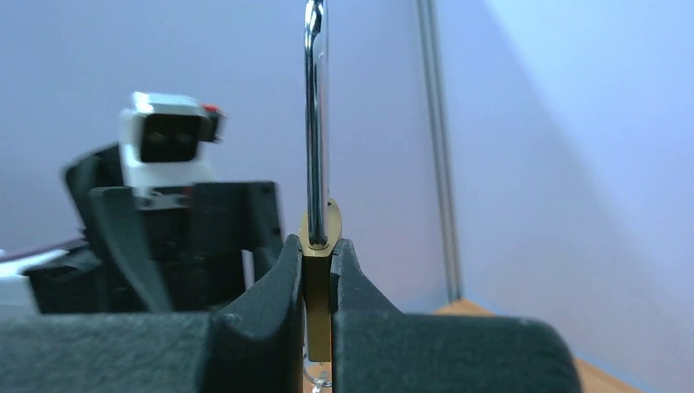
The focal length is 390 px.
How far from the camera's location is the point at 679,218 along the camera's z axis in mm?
533

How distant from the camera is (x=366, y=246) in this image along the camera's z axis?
88.8 centimetres

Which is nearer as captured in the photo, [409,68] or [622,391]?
[622,391]

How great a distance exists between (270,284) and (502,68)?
0.759m

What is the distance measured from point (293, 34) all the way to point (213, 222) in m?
0.596

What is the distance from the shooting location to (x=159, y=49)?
2.175 feet

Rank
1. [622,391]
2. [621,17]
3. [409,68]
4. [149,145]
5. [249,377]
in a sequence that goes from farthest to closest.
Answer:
[409,68], [622,391], [621,17], [149,145], [249,377]

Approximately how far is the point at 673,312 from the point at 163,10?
0.925 metres

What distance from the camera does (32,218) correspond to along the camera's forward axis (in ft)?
2.033

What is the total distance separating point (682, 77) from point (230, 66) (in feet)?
2.235

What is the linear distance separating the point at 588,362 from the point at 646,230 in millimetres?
274

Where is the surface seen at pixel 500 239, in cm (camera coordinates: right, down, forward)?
(32.6, 9.1, 83.5)

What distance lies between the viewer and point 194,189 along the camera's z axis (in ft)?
0.838

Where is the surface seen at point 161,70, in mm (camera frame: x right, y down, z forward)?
(-322, -219, 669)

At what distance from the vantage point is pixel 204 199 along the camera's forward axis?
0.848ft

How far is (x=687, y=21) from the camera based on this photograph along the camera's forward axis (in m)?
0.483

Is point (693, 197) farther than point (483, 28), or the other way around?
point (483, 28)

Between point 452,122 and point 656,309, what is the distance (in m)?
0.506

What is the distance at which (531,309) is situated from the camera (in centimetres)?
79.8

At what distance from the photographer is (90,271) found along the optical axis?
300 mm

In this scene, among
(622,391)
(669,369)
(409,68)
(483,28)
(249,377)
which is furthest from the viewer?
(409,68)

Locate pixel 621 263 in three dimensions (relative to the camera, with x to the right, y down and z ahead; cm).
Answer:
(43.0, 10.5, 61.3)

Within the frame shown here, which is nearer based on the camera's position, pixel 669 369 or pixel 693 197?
pixel 693 197
